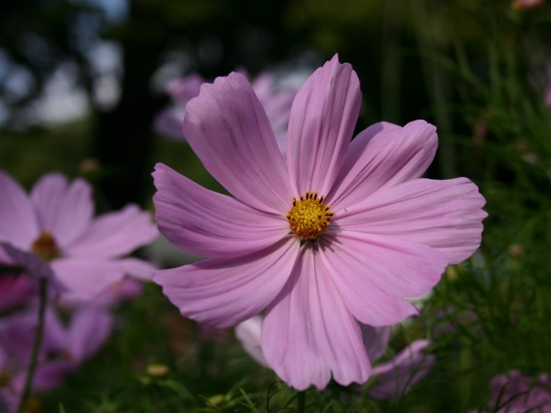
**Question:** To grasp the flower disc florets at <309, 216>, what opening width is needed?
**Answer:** About 11 millimeters.

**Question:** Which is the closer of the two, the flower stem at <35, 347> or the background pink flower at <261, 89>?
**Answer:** The nearer one is the flower stem.

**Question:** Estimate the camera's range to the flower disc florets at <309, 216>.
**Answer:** 256 millimeters from the camera.

